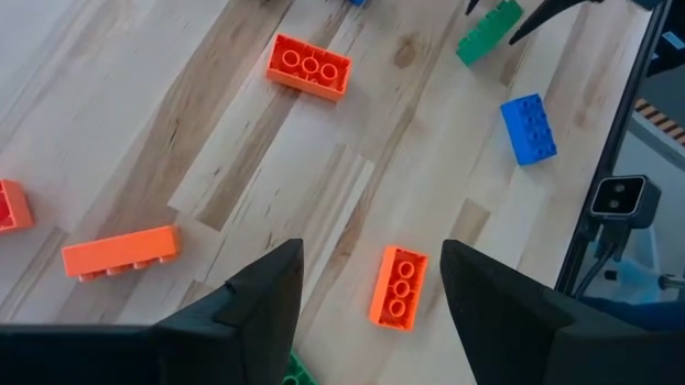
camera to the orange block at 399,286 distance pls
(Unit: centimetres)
approximately 30.2 cm
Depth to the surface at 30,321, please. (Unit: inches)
approximately 9.3 in
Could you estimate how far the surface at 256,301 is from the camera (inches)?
approximately 2.6 in
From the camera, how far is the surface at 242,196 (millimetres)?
approximately 282 mm
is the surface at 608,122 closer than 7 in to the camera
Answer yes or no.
no
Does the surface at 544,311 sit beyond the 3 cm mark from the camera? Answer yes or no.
yes
